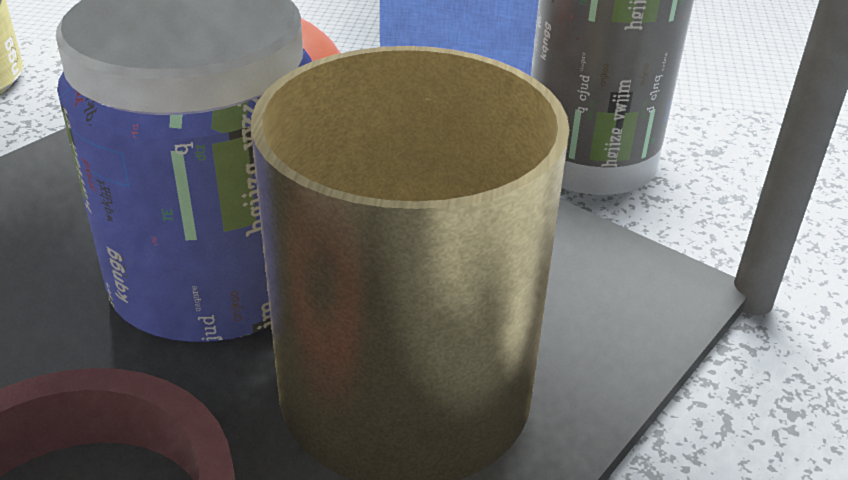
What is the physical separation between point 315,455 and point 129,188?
0.10m

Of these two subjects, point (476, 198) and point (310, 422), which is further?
point (310, 422)

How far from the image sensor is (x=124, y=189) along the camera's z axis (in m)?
0.28

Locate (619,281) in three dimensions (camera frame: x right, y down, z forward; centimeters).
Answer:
(7.6, 1.6, 36.0)

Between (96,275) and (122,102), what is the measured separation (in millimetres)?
110

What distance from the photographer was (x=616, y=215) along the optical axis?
408 millimetres

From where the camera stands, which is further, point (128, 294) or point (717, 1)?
point (717, 1)

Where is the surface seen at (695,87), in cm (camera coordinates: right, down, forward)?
(59.9, -33.6, 203.0)

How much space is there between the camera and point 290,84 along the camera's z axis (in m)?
0.27

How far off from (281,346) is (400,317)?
0.05 metres

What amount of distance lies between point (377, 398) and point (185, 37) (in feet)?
0.40

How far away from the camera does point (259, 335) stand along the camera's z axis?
1.086 feet

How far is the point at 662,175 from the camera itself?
434 mm

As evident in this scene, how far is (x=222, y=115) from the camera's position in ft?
0.90

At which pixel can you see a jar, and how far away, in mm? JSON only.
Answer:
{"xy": [175, 153], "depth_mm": 272}

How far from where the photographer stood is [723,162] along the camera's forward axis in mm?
445

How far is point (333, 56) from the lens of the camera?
276 millimetres

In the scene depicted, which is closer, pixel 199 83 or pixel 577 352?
pixel 199 83
